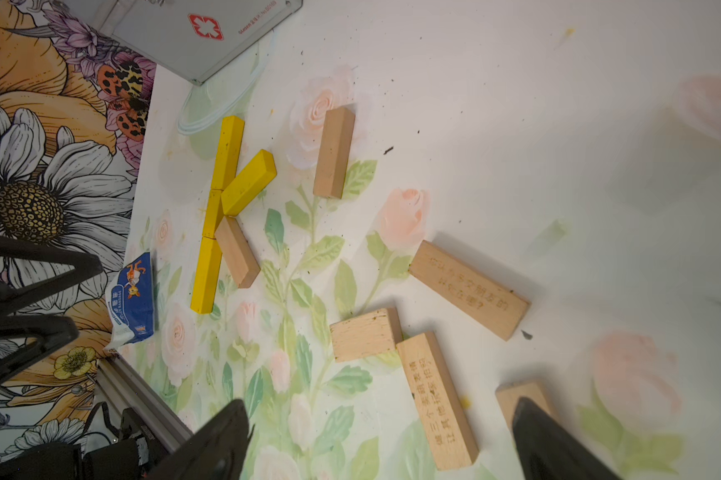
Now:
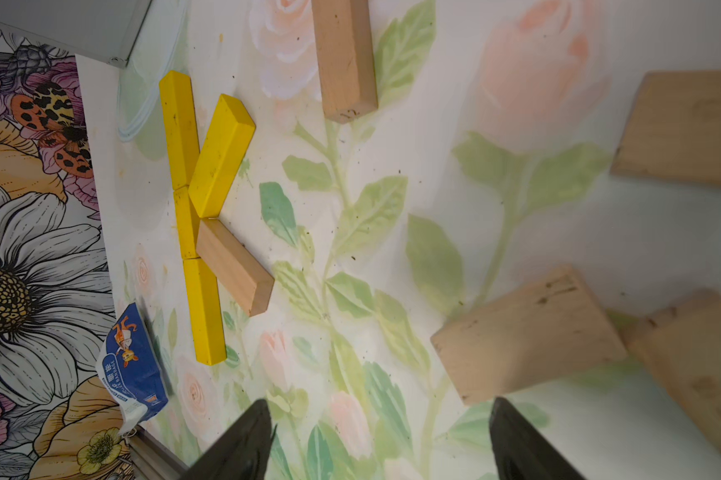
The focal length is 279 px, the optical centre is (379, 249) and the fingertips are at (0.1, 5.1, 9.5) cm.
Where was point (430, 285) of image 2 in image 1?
[340, 299]
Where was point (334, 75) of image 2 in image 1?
[322, 176]
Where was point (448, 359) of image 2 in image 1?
[334, 337]
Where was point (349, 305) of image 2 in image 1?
[299, 298]
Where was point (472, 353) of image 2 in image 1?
[343, 336]
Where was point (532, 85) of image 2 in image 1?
[401, 222]
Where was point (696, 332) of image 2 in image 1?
[414, 343]
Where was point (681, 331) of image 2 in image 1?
[410, 341]
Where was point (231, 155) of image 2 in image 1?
[256, 186]
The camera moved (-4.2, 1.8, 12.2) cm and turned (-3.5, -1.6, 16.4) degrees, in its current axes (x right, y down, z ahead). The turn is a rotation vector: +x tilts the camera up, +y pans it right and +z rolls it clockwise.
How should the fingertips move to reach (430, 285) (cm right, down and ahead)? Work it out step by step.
Match in image 1: (340, 299)
Lens distortion: small
Corrected for the turn = (340, 299) rotated by (3.5, 1.6, -16.4) degrees = (361, 289)
Shift in x = 361 - 430 = -69 px
Pixels from centre = 361 - 379 = -18 px
Depth = (focal length * move right - pixels from centre * move ahead) / shift = (279 * (-4.2) - (-18) * 12.2) / (-69) = (-1171.8 - (-219.6)) / (-69) = -952.2 / (-69) = 13.8 cm
Right of the camera = (x - centre x) * depth / focal length = (430 - 379) * 13.8 / 279 = 2.5 cm
Down from the camera = (y - centre y) * depth / focal length = (285 - 249) * 13.8 / 279 = 1.8 cm
Offset = (right, down, depth) - fingertips = (2.5, 1.8, 13.8) - (0.1, 5.1, 9.5) = (2.4, -3.3, 4.3) cm
Is that point where the fingertips would close? no
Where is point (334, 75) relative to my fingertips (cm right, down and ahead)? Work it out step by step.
Match in image 1: (322, 176)
Lens distortion: small
Corrected for the turn = (322, 176) rotated by (3.5, 1.6, -16.4) degrees = (308, 177)
Shift in y = 177 - 75 = 102 px
Pixels from centre = 177 - 249 = -72 px
Depth = (focal length * move down - pixels from centre * move ahead) / shift = (279 * 1.8 - (-72) * 12.2) / 102 = (502.2 - (-878.4)) / 102 = 1380.6 / 102 = 13.5 cm
Right of the camera ≈ -2.1 cm
Down from the camera ≈ -7.8 cm
Offset = (right, down, depth) - fingertips = (-2.1, -7.8, 13.5) - (0.1, 5.1, 9.5) = (-2.2, -12.9, 4.0) cm
Is that point where the fingertips would close? no
